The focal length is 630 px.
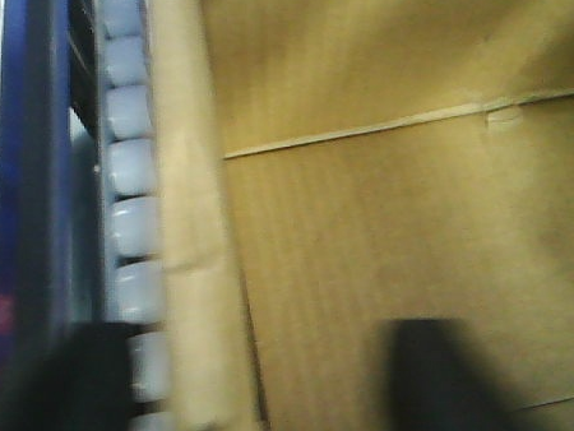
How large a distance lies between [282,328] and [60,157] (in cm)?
14.3

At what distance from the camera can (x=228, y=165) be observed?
0.337 meters

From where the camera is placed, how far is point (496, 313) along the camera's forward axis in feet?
1.004

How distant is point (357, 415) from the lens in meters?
0.280

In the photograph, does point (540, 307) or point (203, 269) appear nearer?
point (203, 269)

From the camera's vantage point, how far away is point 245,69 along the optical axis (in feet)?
0.919

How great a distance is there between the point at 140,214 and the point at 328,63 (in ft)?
0.389

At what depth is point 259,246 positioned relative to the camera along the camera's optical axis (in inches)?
12.37

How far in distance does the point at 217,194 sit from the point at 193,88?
1.03 inches

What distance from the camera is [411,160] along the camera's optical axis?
340mm

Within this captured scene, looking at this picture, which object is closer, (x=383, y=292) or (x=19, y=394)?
(x=19, y=394)

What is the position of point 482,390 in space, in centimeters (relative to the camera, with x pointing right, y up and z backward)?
(2.8, -2.5, -9.4)

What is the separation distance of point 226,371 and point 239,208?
0.234 m

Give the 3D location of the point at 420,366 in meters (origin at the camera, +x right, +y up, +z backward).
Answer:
(0.020, -0.023, -0.101)

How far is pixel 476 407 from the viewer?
89 mm

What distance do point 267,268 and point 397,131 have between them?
0.106 metres

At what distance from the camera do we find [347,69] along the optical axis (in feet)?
0.964

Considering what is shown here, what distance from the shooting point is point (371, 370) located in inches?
11.34

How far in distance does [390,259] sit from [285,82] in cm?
10.1

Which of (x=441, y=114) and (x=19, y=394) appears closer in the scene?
(x=19, y=394)

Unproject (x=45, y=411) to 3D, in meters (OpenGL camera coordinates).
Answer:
(-0.035, -0.028, -0.092)
